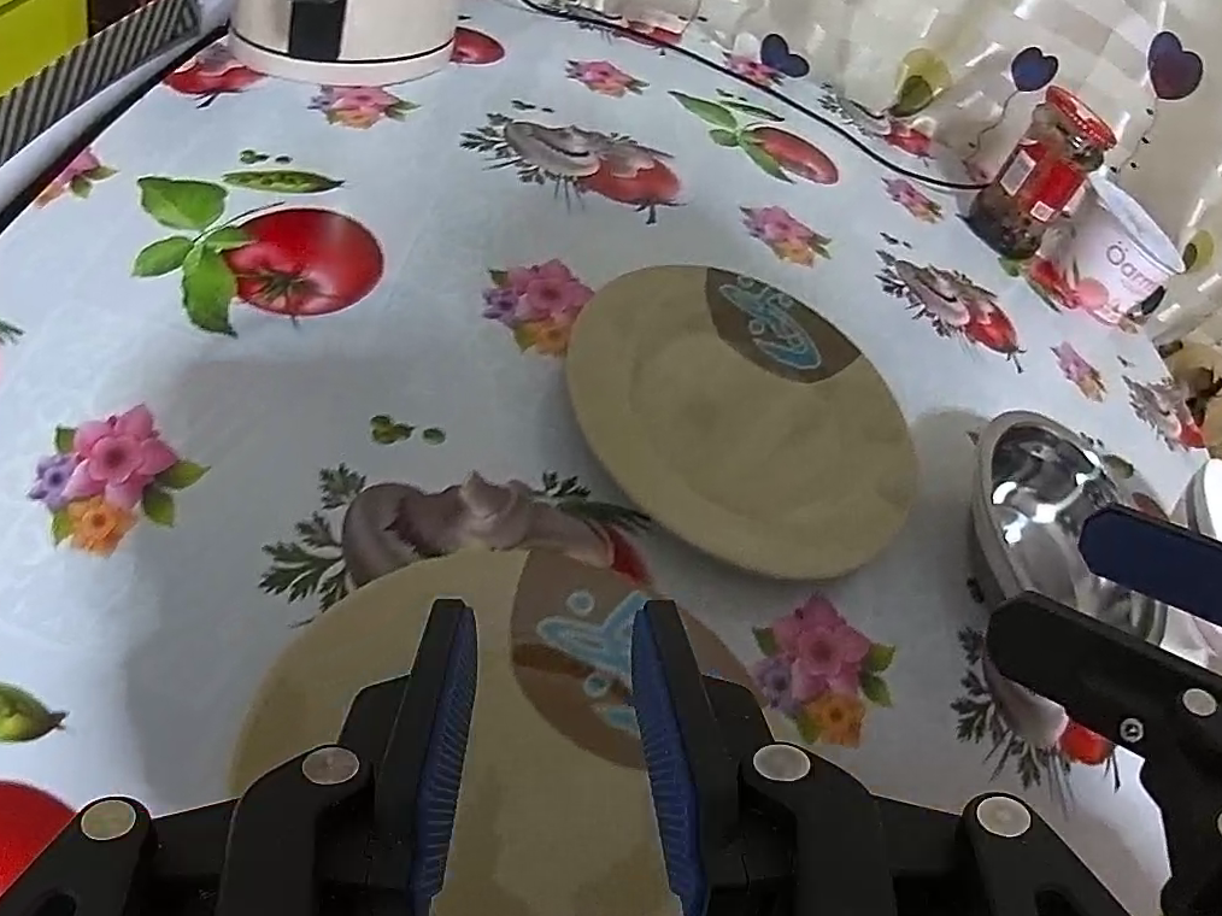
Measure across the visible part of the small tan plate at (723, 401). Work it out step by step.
True size ~ 14.4 cm
Opposite edges: (599, 294), (883, 545)
Size in the image = sqrt((883 - 599)**2 + (545 - 294)**2) = 379 px
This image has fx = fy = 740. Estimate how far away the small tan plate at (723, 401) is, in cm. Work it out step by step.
Depth = focal length * true size / size in the image = 740 * 14.4 / 379 = 28.1 cm
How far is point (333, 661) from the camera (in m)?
0.17
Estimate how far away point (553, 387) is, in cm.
27.5
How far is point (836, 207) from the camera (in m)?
0.43
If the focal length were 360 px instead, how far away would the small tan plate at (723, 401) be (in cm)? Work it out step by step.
Depth = focal length * true size / size in the image = 360 * 14.4 / 379 = 13.7 cm
